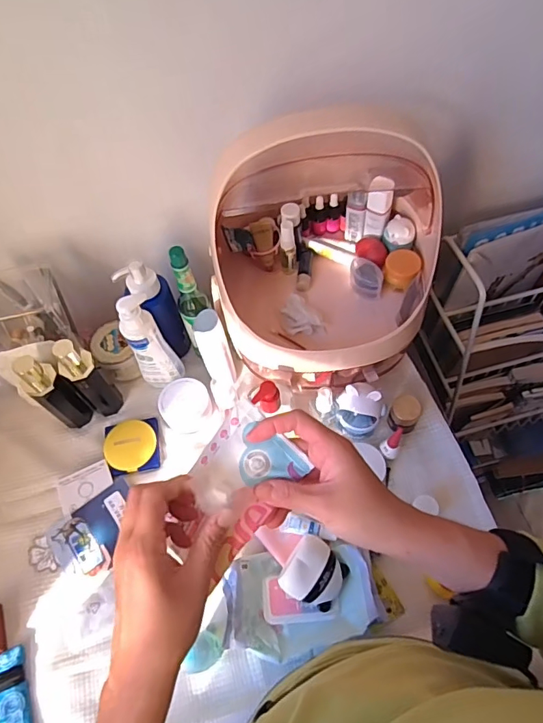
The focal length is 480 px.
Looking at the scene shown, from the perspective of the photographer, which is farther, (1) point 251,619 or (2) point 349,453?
(1) point 251,619

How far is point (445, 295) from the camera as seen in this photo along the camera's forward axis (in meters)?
0.904

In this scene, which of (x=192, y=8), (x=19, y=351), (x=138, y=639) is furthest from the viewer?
(x=19, y=351)

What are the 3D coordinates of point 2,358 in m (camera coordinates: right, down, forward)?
(-0.369, -0.004, 0.658)

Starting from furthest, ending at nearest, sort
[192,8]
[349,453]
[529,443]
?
1. [529,443]
2. [192,8]
3. [349,453]

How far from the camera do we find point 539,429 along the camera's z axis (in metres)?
1.218

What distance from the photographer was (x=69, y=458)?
731 millimetres

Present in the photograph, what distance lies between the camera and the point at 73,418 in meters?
0.742

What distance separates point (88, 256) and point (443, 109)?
57.1cm

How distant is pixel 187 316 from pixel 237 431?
1.157ft

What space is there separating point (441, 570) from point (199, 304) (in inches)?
19.11

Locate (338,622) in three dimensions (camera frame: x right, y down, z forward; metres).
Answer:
(0.084, 0.326, 0.593)

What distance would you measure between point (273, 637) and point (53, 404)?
441 mm

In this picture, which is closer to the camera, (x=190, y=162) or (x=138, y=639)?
(x=138, y=639)

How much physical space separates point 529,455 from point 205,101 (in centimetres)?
116.4

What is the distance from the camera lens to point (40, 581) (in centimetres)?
65.1

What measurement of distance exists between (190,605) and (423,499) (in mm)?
401

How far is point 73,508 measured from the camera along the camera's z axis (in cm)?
68.9

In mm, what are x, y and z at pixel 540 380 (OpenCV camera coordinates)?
(582, 42, 1027)

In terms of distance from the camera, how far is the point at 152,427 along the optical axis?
74.5 cm

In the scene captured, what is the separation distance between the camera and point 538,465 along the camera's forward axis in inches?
50.33

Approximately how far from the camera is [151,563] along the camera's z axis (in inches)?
12.33
